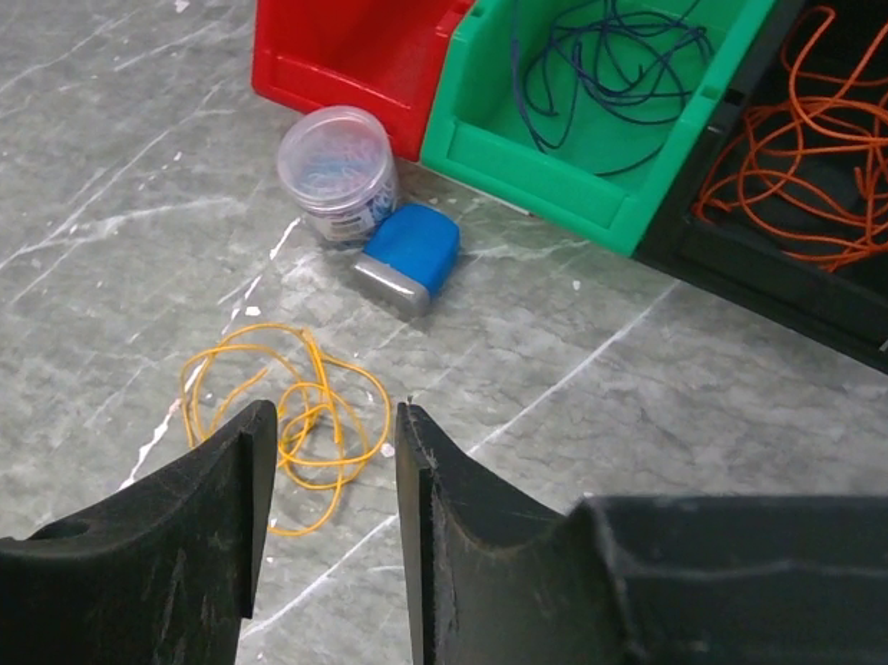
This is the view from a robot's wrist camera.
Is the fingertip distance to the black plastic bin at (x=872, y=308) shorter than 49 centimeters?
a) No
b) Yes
b) Yes

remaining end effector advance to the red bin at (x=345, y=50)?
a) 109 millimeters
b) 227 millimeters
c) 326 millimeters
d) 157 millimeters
c) 326 millimeters

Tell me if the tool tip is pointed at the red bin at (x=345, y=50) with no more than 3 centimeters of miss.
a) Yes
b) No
b) No

